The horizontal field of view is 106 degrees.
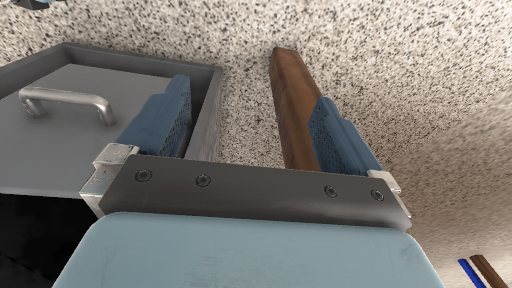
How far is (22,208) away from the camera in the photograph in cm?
35.4

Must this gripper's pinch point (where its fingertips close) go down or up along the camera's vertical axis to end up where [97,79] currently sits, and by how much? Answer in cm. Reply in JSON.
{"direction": "up", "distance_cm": 10.1}

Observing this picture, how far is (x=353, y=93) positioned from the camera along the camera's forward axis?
0.605 m

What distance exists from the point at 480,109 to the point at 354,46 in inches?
21.11

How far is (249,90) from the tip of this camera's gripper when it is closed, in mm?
461

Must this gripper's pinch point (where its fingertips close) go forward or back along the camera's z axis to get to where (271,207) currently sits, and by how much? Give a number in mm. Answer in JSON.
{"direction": "back", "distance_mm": 92}

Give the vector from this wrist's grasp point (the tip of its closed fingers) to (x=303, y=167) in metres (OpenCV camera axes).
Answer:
(0.053, 0.057, 0.059)

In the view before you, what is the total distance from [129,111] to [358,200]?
15.19 inches

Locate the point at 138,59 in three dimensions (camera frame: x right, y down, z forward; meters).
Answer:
(-0.300, -0.216, 0.496)

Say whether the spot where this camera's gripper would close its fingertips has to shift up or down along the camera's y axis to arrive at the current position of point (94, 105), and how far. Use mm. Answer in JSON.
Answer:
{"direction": "up", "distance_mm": 24}

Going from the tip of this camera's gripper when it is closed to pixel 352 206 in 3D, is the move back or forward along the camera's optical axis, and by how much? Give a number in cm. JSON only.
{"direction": "back", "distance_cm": 8.6}

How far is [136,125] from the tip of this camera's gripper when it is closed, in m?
0.085

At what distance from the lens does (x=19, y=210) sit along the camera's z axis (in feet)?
1.146

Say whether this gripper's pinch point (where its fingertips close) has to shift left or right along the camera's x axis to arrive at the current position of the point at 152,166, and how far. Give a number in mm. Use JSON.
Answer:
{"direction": "left", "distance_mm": 32}

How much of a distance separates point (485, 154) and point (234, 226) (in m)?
1.219

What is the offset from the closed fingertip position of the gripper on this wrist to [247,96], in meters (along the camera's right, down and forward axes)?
(-0.025, -0.116, 0.455)

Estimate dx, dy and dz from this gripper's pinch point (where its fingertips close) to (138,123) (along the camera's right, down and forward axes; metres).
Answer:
(-0.053, 0.022, -0.061)

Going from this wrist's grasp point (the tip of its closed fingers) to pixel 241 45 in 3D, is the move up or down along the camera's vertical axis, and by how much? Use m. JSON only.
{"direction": "up", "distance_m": 0.225}

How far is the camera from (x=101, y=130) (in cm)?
29.8

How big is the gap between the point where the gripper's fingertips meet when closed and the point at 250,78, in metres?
0.446
